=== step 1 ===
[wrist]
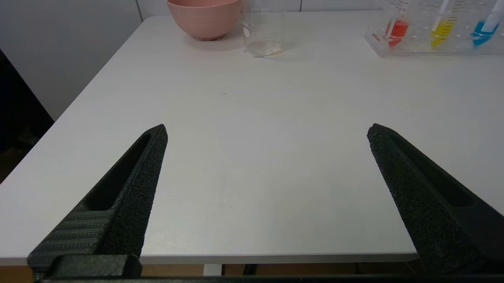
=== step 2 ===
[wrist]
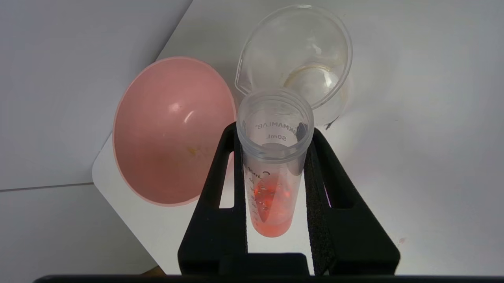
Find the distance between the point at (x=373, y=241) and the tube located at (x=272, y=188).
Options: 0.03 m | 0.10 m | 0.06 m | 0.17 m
0.06 m
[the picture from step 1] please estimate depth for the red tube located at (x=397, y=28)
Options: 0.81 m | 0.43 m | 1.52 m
0.43 m
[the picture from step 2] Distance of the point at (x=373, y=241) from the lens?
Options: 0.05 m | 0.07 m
0.07 m
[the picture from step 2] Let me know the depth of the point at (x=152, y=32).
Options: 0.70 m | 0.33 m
0.33 m
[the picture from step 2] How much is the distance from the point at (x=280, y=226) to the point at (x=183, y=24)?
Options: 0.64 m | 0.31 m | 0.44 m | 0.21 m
0.31 m
